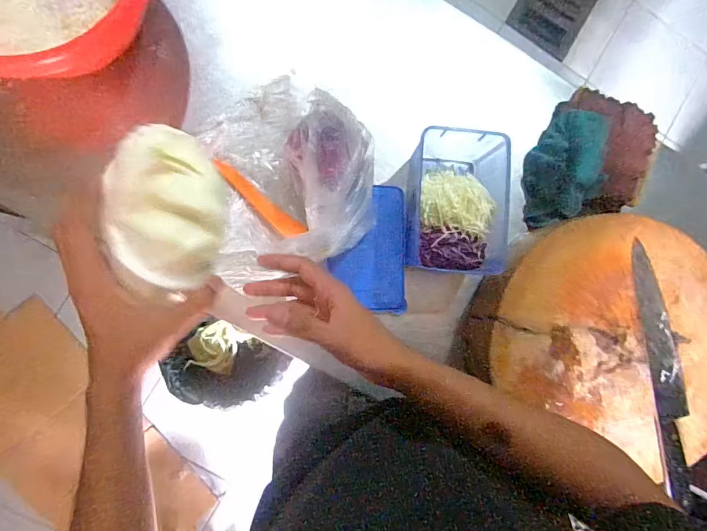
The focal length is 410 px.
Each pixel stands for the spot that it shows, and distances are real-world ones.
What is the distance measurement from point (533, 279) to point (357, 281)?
24.5cm

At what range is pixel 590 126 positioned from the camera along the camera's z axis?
0.59 m

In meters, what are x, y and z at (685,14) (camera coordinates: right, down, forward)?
(1.179, -0.887, 1.478)

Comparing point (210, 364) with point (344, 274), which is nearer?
point (344, 274)

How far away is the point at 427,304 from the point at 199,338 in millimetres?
839

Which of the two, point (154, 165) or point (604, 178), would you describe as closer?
point (154, 165)

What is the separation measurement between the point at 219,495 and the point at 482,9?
198.2cm

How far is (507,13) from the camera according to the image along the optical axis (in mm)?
1509

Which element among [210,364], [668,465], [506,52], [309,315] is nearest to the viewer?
[309,315]

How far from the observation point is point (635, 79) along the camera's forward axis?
1632mm

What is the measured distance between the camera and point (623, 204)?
62.5cm

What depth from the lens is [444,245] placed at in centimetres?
57.2

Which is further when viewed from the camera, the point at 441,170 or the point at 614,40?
the point at 614,40

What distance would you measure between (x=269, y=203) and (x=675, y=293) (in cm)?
59.8

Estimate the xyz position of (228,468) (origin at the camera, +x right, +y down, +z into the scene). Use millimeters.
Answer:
(-446, 728, 1429)

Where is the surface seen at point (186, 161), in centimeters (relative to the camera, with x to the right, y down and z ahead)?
(-13.5, -8.3, 33.5)

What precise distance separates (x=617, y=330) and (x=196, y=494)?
139.4 centimetres

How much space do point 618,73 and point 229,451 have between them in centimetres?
207.0

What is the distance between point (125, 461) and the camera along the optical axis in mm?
361

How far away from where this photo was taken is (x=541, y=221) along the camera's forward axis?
0.63 metres

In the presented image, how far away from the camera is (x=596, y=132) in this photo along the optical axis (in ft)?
1.91

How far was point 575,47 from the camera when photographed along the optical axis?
157.3 centimetres

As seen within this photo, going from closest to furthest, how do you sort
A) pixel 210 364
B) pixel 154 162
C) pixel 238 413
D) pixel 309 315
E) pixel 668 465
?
pixel 154 162, pixel 309 315, pixel 668 465, pixel 210 364, pixel 238 413
